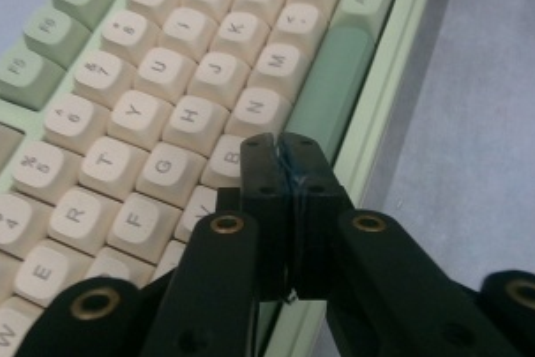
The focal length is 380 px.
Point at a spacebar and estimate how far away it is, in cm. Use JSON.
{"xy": [325, 105], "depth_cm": 12.1}
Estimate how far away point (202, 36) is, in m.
0.137
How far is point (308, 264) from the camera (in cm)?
8.5
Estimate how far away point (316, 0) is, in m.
0.136
